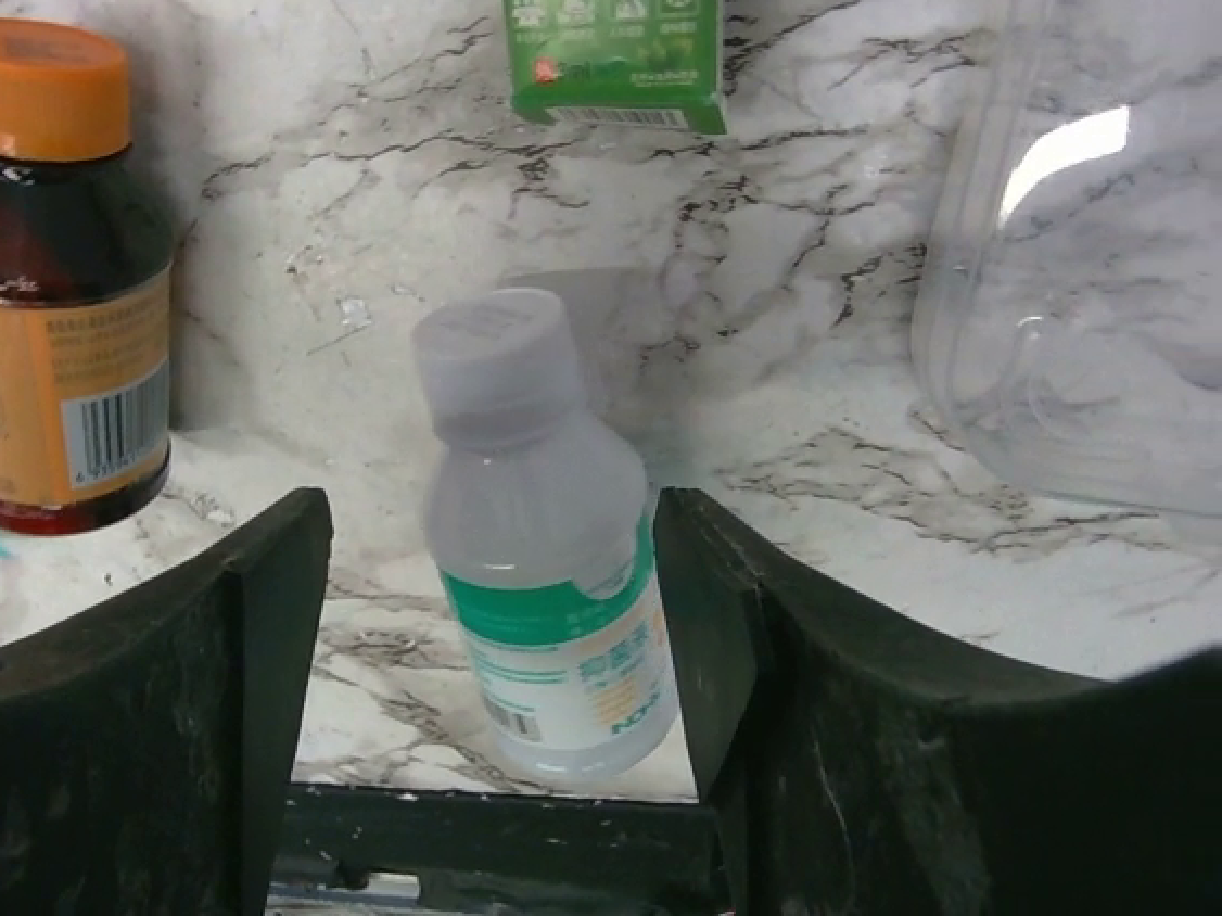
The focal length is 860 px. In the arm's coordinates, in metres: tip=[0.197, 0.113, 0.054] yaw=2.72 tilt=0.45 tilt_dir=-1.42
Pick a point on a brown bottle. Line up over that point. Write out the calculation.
Brown bottle: at (42, 248)
Spot straight below the gripper: (492, 503)
Error right in the image ≈ -0.084 m
Error up in the image ≈ 0.039 m
Image right, in the arm's axes = (cos(yaw), sin(yaw)) = (cos(2.72), sin(2.72)) = (-0.912, 0.409)
Image up, in the arm's axes = (-sin(yaw), cos(yaw)) = (-0.409, -0.912)
Move = error right × image right + error up × image up = -0.084 × (-0.912, 0.409) + 0.039 × (-0.409, -0.912) = (0.061, -0.070) m
New position = tip + move = (0.197, 0.113) + (0.061, -0.070) = (0.258, 0.043) m
Distance to move = √(0.061² + (-0.070)²) = 0.093 m
Lined up to begin with (within 0.02 m)? 0.093 ≥ 0.02, so no
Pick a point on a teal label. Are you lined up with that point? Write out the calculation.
Teal label: at (558, 613)
Spot straight below the gripper: (492, 503)
Error right in the image ≈ 0.013 m
Error up in the image ≈ -0.015 m
Image right, in the arm's axes = (cos(yaw), sin(yaw)) = (cos(2.72), sin(2.72)) = (-0.912, 0.409)
Image up, in the arm's axes = (-sin(yaw), cos(yaw)) = (-0.409, -0.912)
Move = error right × image right + error up × image up = 0.013 × (-0.912, 0.409) + (-0.015) × (-0.409, -0.912) = (-0.006, 0.019) m
New position = tip + move = (0.197, 0.113) + (-0.006, 0.019) = (0.191, 0.132) m
Distance to move = √((-0.006)² + 0.019²) = 0.01992 m
Lined up (within 0.02 m)? 0.01992 < 0.02, so yes
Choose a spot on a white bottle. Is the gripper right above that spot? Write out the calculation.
White bottle: at (539, 509)
Spot straight below the gripper: (492, 503)
Error right in the image ≈ 0.009 m
Error up in the image ≈ 0.004 m
Image right, in the arm's axes = (cos(yaw), sin(yaw)) = (cos(2.72), sin(2.72)) = (-0.912, 0.409)
Image up, in the arm's axes = (-sin(yaw), cos(yaw)) = (-0.409, -0.912)
Move = error right × image right + error up × image up = 0.009 × (-0.912, 0.409) + 0.004 × (-0.409, -0.912) = (-0.010, 0.000) m
New position = tip + move = (0.197, 0.113) + (-0.010, 0.000) = (0.187, 0.113) m
Distance to move = √((-0.010)² + 0.000²) = 0.010 m
Lined up (within 0.02 m)? 0.010 < 0.02, so yes
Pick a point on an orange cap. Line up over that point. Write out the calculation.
Orange cap: at (37, 90)
Spot straight below the gripper: (492, 503)
Error right in the image ≈ -0.080 m
Error up in the image ≈ 0.065 m
Image right, in the arm's axes = (cos(yaw), sin(yaw)) = (cos(2.72), sin(2.72)) = (-0.912, 0.409)
Image up, in the arm's axes = (-sin(yaw), cos(yaw)) = (-0.409, -0.912)
Move = error right × image right + error up × image up = -0.080 × (-0.912, 0.409) + 0.065 × (-0.409, -0.912) = (0.046, -0.092) m
New position = tip + move = (0.197, 0.113) + (0.046, -0.092) = (0.243, 0.021) m
Distance to move = √(0.046² + (-0.092)²) = 0.103 m
Lined up to begin with (within 0.02 m)? 0.103 ≥ 0.02, so no
